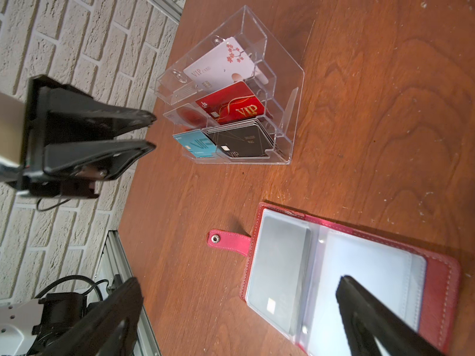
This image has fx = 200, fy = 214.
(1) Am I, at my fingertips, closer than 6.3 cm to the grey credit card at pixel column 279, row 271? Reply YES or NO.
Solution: NO.
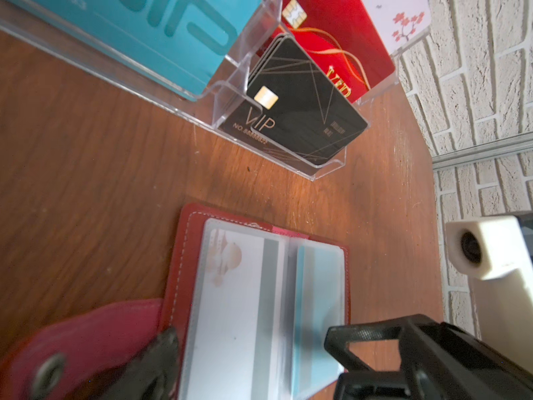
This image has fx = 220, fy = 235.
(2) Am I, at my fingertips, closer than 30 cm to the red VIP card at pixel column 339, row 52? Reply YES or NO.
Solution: YES.
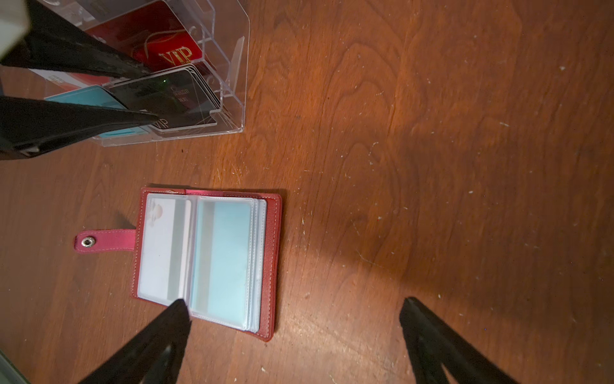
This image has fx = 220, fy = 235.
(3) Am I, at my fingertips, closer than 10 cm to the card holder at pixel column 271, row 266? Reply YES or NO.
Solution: YES.
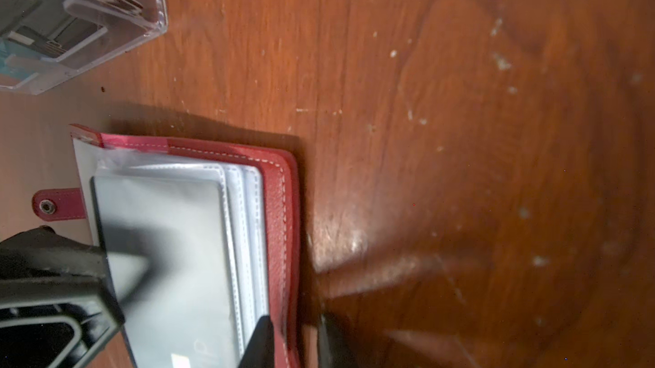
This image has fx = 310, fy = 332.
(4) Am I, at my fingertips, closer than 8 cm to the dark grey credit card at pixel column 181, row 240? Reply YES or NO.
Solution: YES.
